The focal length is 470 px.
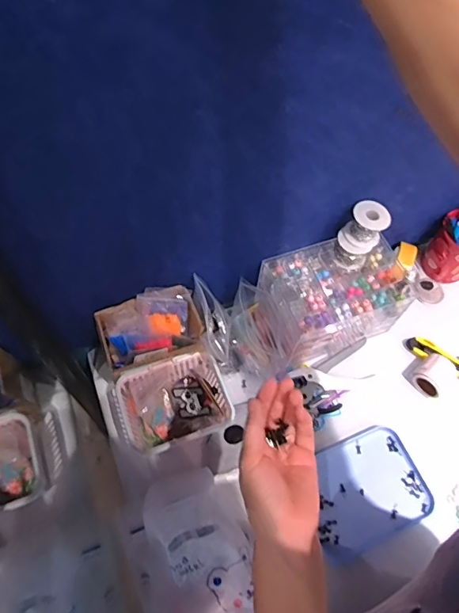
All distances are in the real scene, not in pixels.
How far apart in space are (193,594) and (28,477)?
28.3 cm

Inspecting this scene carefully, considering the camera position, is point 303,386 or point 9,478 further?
point 303,386

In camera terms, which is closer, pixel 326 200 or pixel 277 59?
pixel 277 59

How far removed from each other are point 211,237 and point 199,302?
0.371ft

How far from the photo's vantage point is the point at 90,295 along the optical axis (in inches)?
26.60

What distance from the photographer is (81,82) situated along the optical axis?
0.368 metres

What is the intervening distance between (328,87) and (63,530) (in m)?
0.653

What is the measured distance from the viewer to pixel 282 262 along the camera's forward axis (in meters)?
0.779

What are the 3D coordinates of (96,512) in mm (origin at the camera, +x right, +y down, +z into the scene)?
(-200, 310, 706)

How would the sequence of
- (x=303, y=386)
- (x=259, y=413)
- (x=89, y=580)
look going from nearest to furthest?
(x=259, y=413)
(x=89, y=580)
(x=303, y=386)

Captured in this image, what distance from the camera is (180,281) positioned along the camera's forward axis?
704 millimetres

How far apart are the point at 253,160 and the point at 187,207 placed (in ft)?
0.313

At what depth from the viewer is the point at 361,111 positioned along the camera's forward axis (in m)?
0.529

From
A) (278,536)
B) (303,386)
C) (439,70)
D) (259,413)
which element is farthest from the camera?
(303,386)

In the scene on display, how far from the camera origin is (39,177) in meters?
0.433

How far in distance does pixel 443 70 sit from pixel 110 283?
1.649ft

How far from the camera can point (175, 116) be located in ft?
1.446

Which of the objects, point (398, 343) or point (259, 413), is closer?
point (259, 413)

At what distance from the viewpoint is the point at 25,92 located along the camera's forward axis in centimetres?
35.6

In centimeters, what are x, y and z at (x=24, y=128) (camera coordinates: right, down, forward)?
(-16.6, -14.4, 38.1)

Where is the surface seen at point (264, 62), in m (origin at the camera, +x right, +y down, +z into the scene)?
(0.032, -0.224, 0.432)

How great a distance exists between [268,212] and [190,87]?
247mm

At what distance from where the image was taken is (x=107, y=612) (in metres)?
0.621
